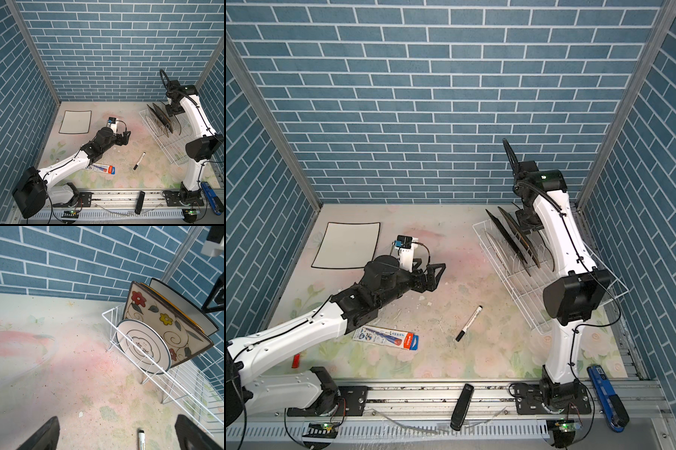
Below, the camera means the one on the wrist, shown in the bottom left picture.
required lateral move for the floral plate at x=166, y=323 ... right
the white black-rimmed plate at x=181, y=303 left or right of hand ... right
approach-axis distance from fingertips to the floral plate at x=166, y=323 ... 232mm
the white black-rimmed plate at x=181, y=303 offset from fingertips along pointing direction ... 281mm
